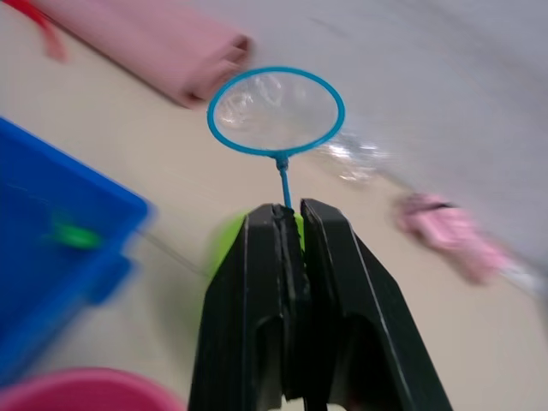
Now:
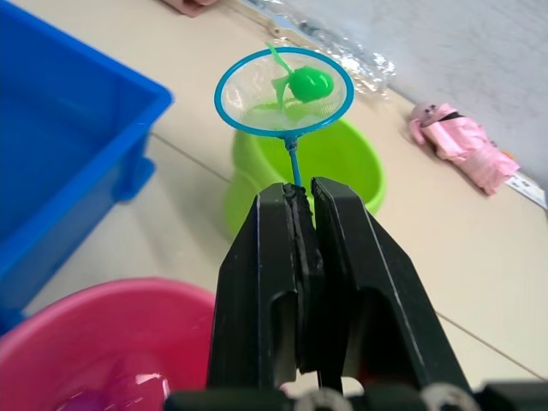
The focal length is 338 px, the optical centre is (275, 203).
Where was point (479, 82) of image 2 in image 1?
[463, 173]
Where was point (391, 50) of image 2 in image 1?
[383, 140]
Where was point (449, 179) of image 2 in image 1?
[438, 268]
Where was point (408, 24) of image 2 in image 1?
[395, 117]
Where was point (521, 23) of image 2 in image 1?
[497, 123]
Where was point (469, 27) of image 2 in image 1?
[451, 124]
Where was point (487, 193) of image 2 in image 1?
[476, 282]
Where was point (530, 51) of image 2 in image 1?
[508, 148]
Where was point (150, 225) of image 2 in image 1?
[123, 332]
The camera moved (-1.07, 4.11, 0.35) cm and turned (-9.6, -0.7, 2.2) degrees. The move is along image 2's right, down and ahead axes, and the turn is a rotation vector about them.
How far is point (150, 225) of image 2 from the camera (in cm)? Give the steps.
Same point in image 1: (123, 332)
Lens distortion: small
Corrected for the turn = (123, 332) rotated by (9.6, 0.7, -2.2) degrees = (139, 275)
Parallax in y = 275 - 225 = 50 px
Pixels from centre = 275 - 203 = 72 px
Depth = (focal length * move down - pixels from centre * move ahead) / parallax = (338 * 4.11 - 72 * 0.35) / 50 = (1389.18 - 25.2) / 50 = 1363.98 / 50 = 27.3 cm
